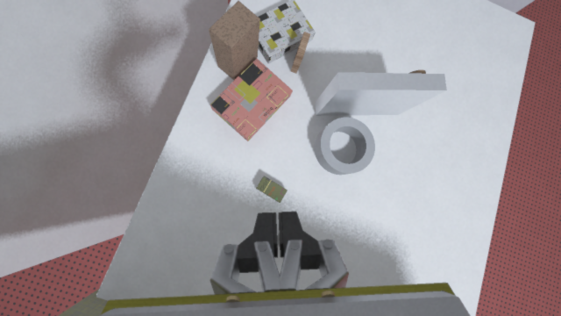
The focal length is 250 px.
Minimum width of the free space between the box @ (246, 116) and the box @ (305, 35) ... 4.3 centimetres
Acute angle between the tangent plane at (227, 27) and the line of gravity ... 90°
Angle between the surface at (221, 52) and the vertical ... 0°
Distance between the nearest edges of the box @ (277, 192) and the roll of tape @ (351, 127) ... 9.1 centimetres
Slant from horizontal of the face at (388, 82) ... 0°
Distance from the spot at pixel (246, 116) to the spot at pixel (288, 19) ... 23.3 centimetres
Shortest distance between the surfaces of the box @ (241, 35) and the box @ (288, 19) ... 1.3 centimetres
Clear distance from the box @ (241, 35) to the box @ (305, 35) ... 7.8 centimetres
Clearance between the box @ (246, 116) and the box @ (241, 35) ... 0.8 centimetres
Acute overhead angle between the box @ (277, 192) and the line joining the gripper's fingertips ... 33°
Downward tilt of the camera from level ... 79°
